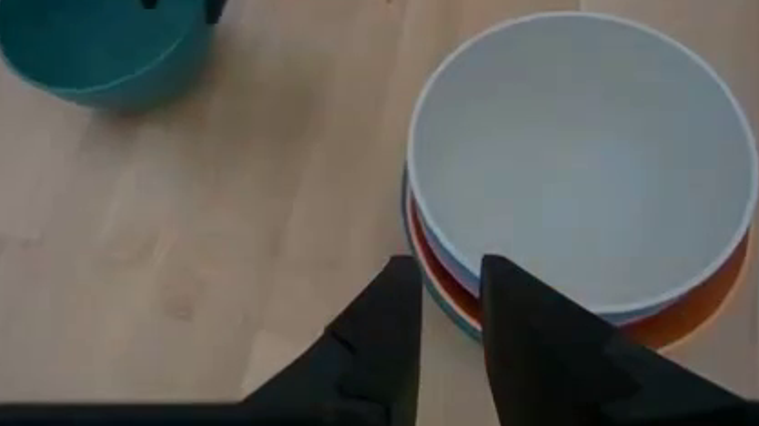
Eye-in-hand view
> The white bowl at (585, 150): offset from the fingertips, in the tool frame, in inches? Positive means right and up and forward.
[+3.1, -1.1, +7.1]
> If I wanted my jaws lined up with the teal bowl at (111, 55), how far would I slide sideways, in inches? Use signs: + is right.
-9.1
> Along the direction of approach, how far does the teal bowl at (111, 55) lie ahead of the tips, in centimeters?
35.4
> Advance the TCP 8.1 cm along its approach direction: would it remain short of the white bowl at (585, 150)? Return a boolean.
True
